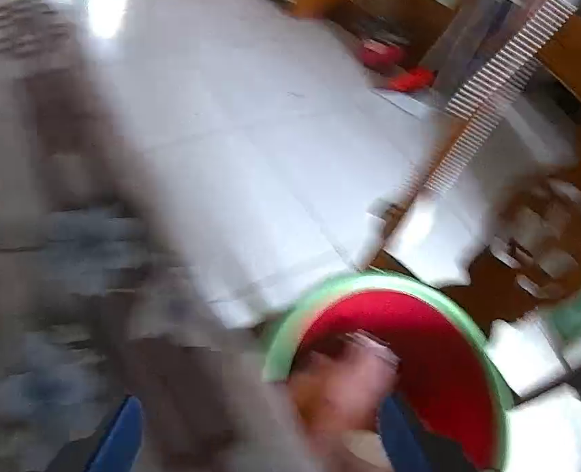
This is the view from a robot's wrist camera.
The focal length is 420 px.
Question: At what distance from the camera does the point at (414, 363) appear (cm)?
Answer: 42.1 cm.

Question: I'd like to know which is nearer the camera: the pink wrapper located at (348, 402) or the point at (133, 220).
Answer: The point at (133, 220).

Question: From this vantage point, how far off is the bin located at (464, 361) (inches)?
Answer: 14.7 in.

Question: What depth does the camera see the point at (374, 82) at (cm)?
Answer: 196.8 cm.

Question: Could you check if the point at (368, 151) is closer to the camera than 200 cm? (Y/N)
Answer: Y.

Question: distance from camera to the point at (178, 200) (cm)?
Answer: 120.8 cm.

